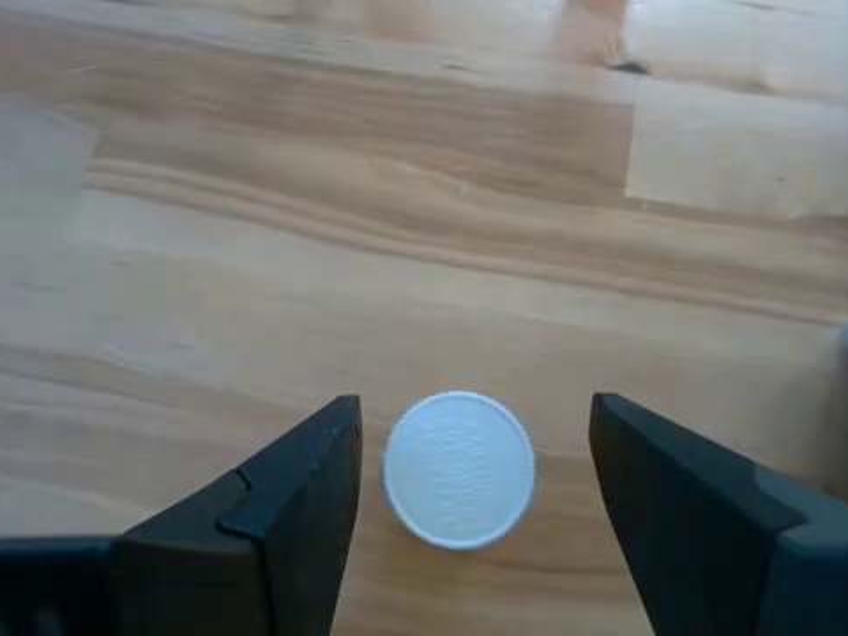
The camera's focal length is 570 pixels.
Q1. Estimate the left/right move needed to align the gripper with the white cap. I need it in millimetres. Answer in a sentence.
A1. It's 6 mm left.

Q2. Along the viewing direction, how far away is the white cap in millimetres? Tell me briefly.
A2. Around 100 mm.

